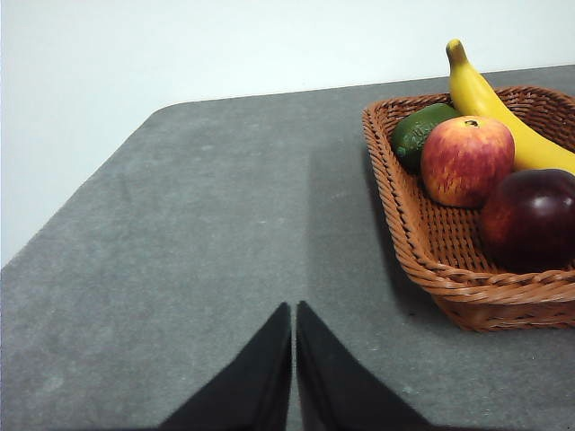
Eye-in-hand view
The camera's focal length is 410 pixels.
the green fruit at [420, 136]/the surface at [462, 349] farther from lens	the green fruit at [420, 136]
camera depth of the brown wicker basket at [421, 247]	230 mm
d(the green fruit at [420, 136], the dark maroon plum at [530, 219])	145 mm
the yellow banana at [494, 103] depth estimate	374 mm
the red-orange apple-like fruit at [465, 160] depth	307 mm
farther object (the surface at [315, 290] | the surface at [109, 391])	the surface at [315, 290]
